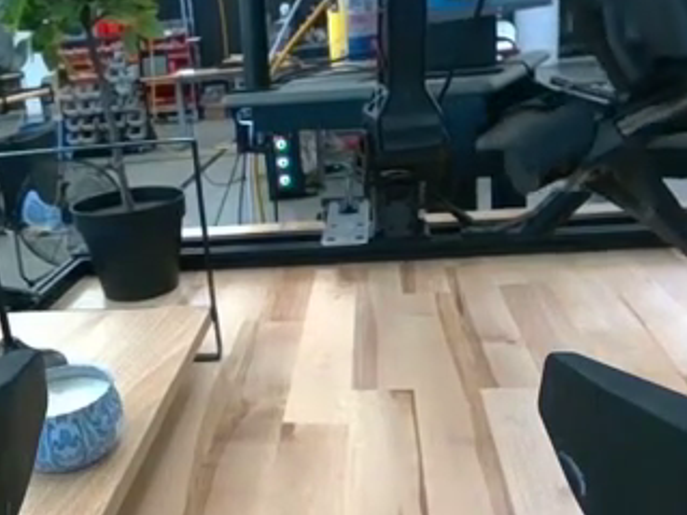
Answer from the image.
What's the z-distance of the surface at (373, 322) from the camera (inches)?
22.4 in.

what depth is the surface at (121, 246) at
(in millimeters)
626 mm.

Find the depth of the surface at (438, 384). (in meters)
0.483 m.

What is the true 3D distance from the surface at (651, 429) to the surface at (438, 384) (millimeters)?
400 mm.

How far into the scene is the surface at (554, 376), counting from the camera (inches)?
4.4 in.

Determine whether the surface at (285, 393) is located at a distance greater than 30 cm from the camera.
Yes.

